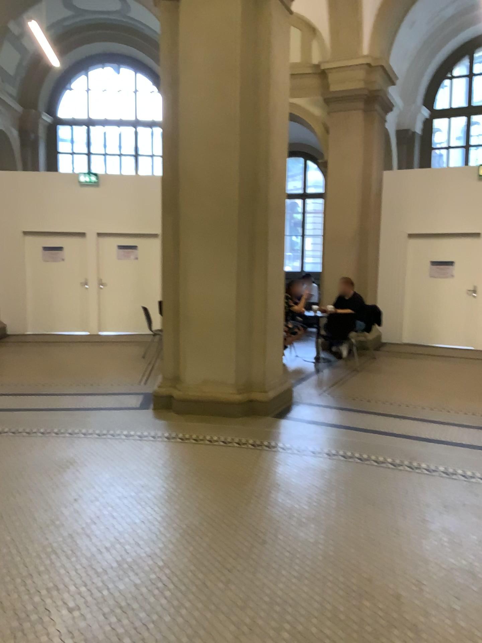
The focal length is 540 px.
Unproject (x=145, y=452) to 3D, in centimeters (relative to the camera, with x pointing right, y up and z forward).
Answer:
(-75, -103, 418)

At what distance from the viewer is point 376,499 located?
3426 mm

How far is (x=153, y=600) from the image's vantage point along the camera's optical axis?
239cm

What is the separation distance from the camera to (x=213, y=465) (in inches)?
156

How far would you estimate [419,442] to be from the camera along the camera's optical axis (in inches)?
178

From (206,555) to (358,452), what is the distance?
1.88 metres

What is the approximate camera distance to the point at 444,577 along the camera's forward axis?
8.51ft

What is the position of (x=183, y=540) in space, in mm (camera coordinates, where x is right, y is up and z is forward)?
(-317, -1188, 2902)

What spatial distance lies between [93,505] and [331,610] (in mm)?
1618

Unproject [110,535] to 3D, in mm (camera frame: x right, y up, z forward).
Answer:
(-720, -1178, 2945)

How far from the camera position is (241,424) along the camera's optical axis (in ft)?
16.2

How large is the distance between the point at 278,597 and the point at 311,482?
50.9 inches

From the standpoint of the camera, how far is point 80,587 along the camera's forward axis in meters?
2.47

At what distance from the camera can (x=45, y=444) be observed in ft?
14.2

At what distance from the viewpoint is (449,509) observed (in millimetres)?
3305
